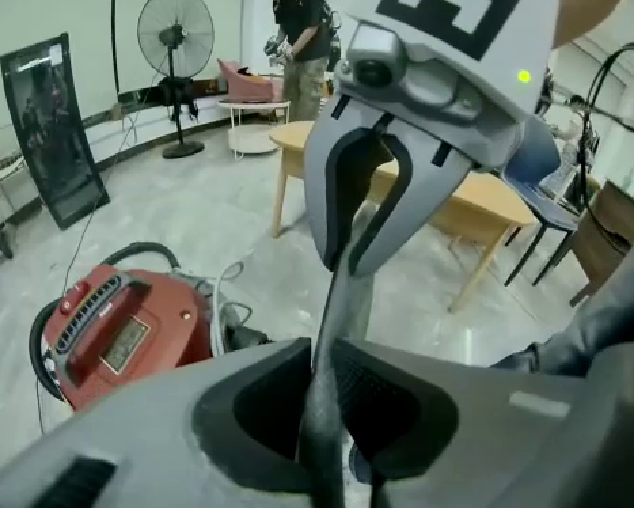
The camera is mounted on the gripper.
Between point [247, 238] and point [288, 132], the object deeper in the scene is point [247, 238].
Relative to the camera, point [308, 88] sits at a depth of 60.1 in.
The distance from point [403, 110] to point [387, 243] is 3.0 in.
The estimated depth of point [202, 109] from the camera is 76.8 in.
